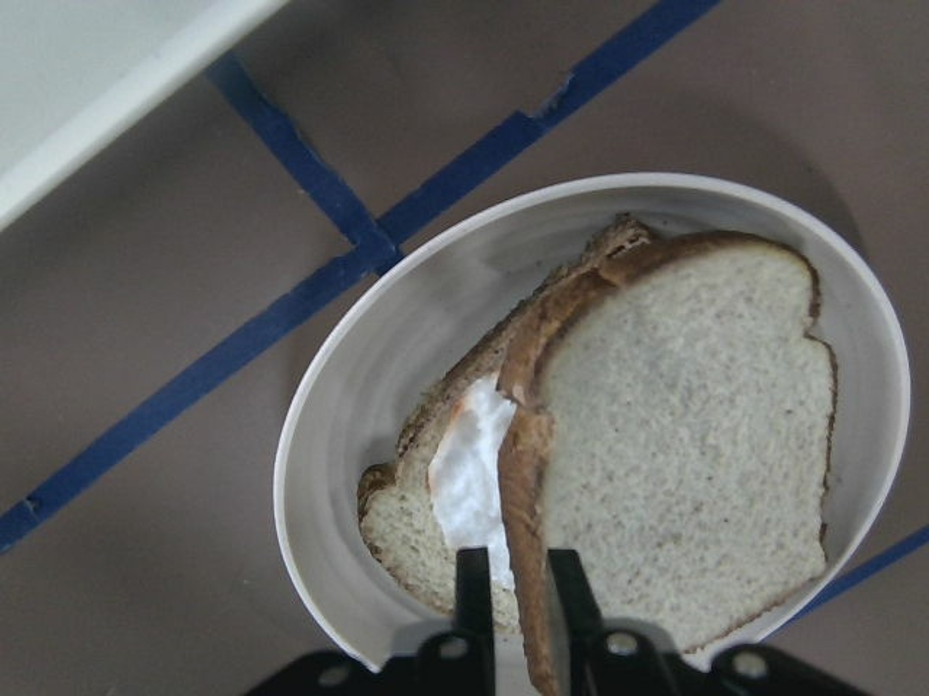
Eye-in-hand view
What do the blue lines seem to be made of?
Adhesive tape

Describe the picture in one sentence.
A black gripper is at the edge of a slice of bread lying over another slice and something white, in a white oval bowl on a brown surface marked with blue lines.

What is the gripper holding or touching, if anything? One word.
Bread

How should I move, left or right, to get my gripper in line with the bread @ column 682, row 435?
right

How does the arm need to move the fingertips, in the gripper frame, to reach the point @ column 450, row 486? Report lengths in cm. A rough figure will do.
2 cm to the left, 1 cm up, 4 cm forward

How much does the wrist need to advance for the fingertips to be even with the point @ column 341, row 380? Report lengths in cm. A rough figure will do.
approx. 3 cm

